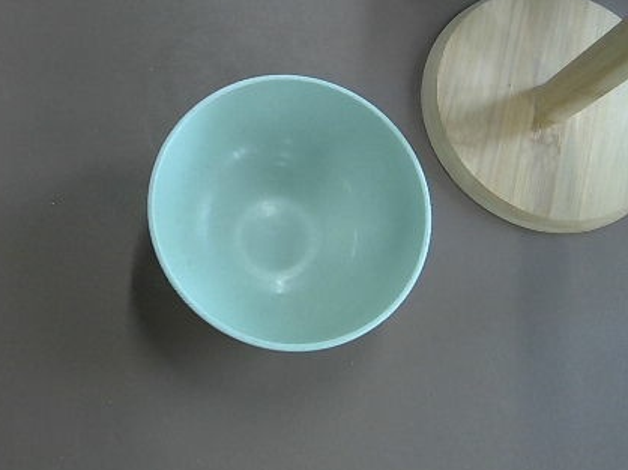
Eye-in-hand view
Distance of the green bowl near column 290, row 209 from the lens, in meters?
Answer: ~0.371 meters
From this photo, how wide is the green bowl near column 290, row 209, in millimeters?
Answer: ~133 millimeters
